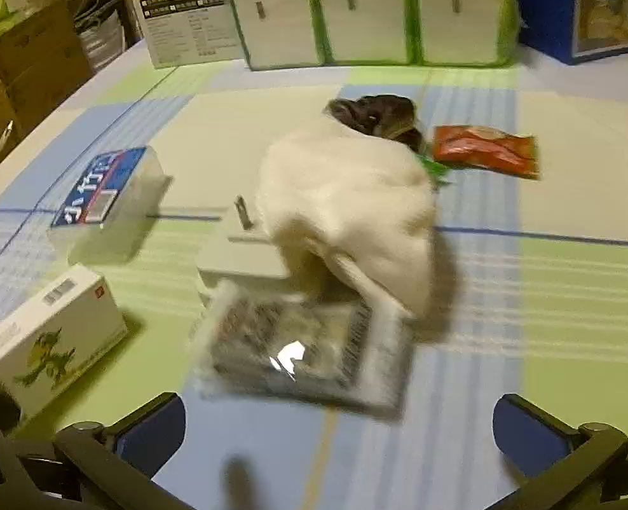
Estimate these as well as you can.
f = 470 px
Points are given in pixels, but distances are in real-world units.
Find the distance between point (51, 479) and point (234, 330). Round it.
5 inches
Where in the image do you see the desk, and how far from the camera (in inches)?
(595, 289), 8 inches
Depth estimate for point (486, 330), please. Round it.
8 inches
